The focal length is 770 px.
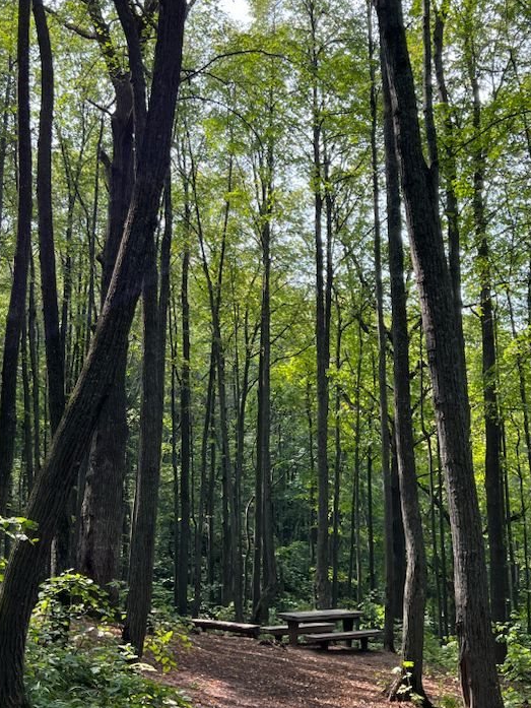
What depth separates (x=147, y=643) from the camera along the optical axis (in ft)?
27.8

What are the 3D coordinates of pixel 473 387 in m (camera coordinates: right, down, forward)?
(4.53, 0.68, 17.21)

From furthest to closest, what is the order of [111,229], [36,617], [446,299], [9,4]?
[9,4] > [111,229] > [36,617] > [446,299]

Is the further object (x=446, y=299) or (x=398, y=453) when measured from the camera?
(x=398, y=453)

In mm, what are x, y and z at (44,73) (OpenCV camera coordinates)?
(-2463, -3104, 8134)

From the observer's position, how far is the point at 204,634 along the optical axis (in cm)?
1581

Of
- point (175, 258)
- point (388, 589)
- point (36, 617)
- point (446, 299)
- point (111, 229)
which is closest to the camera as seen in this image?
point (446, 299)

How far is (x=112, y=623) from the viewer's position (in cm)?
1011

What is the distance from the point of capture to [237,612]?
77.5ft

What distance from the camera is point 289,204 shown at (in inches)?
791

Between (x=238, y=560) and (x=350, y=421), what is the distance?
5816 mm

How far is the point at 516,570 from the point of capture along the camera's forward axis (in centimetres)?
2889

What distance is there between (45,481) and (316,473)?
74.1ft

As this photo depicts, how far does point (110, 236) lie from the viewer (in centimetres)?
988

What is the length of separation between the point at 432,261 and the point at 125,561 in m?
26.6

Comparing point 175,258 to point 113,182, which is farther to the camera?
point 175,258

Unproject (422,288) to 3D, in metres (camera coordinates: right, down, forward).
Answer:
(1.35, -0.57, 6.61)

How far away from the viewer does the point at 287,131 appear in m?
17.8

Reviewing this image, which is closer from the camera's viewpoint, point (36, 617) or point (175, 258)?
point (36, 617)

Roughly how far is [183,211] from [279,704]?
14.0 meters

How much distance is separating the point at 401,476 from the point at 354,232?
421 inches

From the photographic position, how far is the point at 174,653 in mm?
11670

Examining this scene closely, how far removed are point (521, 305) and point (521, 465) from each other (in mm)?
10813
